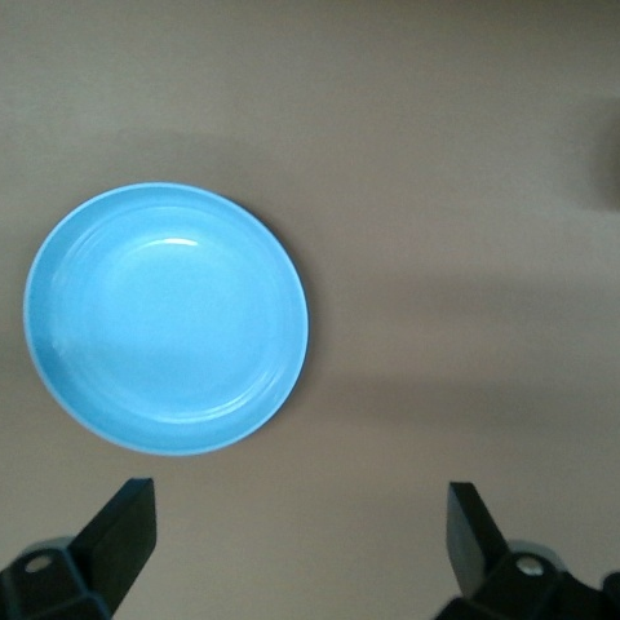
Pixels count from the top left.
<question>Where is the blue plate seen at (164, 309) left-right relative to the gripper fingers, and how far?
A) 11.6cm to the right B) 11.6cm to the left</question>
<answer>B</answer>
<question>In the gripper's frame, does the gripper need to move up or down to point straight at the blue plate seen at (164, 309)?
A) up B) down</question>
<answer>A</answer>
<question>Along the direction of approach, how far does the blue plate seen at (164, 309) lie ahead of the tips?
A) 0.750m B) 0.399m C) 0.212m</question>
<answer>C</answer>
